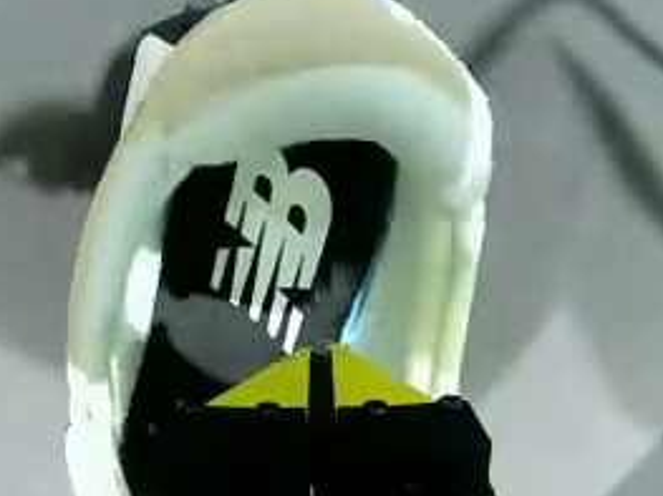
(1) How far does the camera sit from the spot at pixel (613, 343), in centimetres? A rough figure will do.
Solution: That's 25 centimetres.
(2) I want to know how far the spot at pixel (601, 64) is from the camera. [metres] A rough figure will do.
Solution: Somewhere near 0.20 metres.
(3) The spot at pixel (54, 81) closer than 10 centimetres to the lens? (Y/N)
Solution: N.
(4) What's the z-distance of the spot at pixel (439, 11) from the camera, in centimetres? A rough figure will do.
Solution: 17 centimetres or so.
